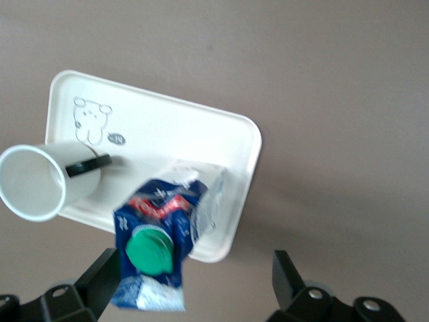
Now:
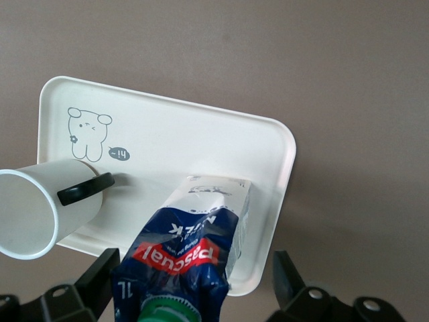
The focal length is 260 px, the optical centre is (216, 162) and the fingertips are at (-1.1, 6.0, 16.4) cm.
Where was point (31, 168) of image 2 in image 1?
[42, 146]
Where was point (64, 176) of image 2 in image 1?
[70, 154]
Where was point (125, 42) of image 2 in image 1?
[125, 46]
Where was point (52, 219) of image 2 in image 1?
[60, 187]
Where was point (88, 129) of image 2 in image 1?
[91, 117]
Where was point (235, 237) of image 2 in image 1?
[206, 204]
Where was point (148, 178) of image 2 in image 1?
[140, 160]
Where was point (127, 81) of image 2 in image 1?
[125, 78]
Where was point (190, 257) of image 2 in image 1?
[168, 207]
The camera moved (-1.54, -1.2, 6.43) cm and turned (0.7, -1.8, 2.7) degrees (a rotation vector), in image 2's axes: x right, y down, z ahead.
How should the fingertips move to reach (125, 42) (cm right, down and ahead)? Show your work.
Same point in image 1: (125, 46)
Lens distortion: small
Without the rotation = (125, 46) rotated by (-0.7, 1.8, -2.7) degrees = (129, 55)
Disparity in y = 55 − 42 = 13 px
Pixels from centre = 55 − 162 = -107 px
Depth = (focal length × move down − pixels from centre × move ahead) / disparity = (260 × (-1.2) − (-107) × 6.43) / 13 = (-312 − (-688.01)) / 13 = 376.01 / 13 = 28.9 cm
Right of the camera = (x − centre x) × depth / focal length = (125 − 216) × 28.9 / 260 = -10.1 cm
Down from the camera = (y − centre y) × depth / focal length = (42 − 162) × 28.9 / 260 = -13.3 cm
Offset = (right, down, depth) − fingertips = (-10.1, -13.3, 28.9) − (-1.1, 6.0, 16.4) = (-9.0, -19.3, 12.5) cm
Between the fingers? no
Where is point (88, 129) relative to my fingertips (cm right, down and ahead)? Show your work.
Same point in image 1: (91, 117)
Lens distortion: small
Without the rotation = (91, 117) rotated by (-0.7, 1.8, -2.7) degrees = (99, 127)
Disparity in x = 99 − 88 = 11 px
Pixels from centre = 99 − 216 = -117 px
Depth = (focal length × move right − pixels from centre × move ahead) / disparity = (260 × (-1.54) − (-117) × 6.43) / 11 = (-400.4 − (-752.31)) / 11 = 351.91 / 11 = 32.0 cm
Right of the camera = (x − centre x) × depth / focal length = (88 − 216) × 32.0 / 260 = -15.8 cm
Down from the camera = (y − centre y) × depth / focal length = (129 − 162) × 32.0 / 260 = -4.1 cm
Offset = (right, down, depth) − fingertips = (-15.8, -4.1, 32.0) − (-1.1, 6.0, 16.4) = (-14.7, -10.1, 15.6) cm
Between the fingers? no
